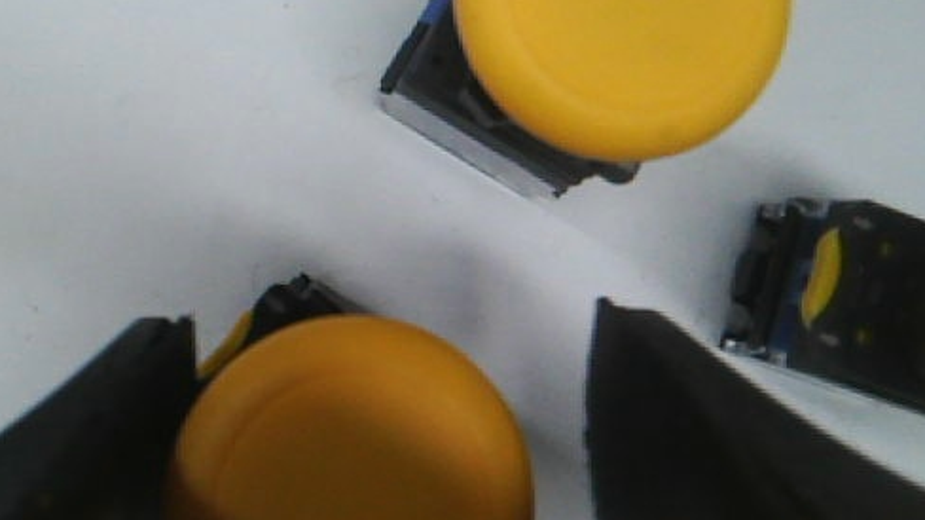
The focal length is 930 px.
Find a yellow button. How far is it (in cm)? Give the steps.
Location: (351, 486)
Edges: (171, 465), (529, 465)
Span in the image = 529 - 171 = 358 px
True span ≈ 3.7 cm
Distance = focal length · true span / span in the image = 930 · 3.7 / 358 = 9.6 cm
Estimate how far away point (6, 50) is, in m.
0.169
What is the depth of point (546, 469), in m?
0.173
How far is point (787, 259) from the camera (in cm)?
16.0
